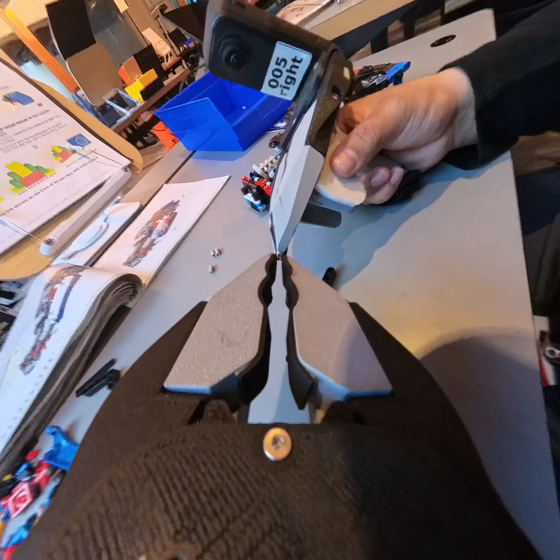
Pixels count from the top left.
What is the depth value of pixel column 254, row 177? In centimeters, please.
31.8cm
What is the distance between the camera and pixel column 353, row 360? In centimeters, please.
7.2cm
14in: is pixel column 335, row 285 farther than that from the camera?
nope
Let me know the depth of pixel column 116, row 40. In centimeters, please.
499.1cm
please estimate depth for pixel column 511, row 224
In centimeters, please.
16.9cm
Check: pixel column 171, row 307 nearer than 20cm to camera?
nope
